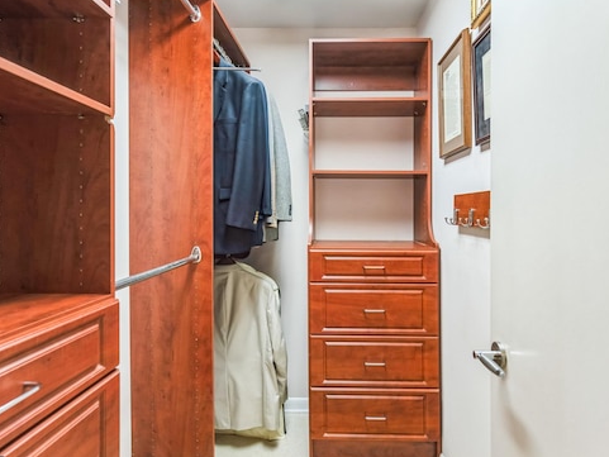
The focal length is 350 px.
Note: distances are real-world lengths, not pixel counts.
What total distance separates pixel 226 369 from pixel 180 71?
148cm

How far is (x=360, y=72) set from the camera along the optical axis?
213 centimetres

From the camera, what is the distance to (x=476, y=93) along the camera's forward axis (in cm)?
121

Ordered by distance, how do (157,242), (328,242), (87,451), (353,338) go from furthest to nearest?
(328,242)
(353,338)
(157,242)
(87,451)

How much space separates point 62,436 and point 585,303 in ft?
3.02

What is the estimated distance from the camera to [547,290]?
0.59 m

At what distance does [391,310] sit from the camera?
1733 mm

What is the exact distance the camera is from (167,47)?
56.3 inches

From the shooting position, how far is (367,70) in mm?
2129

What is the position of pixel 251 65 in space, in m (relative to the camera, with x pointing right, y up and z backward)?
(-0.33, 1.02, -2.19)

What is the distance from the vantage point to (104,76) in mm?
802

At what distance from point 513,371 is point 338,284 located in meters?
1.09

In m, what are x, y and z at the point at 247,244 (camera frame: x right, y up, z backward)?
(-0.27, -0.08, -1.70)

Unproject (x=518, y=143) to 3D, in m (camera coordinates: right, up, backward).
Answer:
(0.42, 0.17, -0.67)

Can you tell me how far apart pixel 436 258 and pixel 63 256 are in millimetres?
1487

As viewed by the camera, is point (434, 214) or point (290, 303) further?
point (290, 303)

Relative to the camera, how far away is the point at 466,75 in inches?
50.3

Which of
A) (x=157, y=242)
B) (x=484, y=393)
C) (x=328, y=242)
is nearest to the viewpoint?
(x=484, y=393)

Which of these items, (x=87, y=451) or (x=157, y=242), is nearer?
(x=87, y=451)

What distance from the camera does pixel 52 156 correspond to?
83 centimetres

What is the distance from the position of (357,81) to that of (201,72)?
1067 mm

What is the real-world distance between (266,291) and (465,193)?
1.14m

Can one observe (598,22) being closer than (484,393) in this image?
Yes
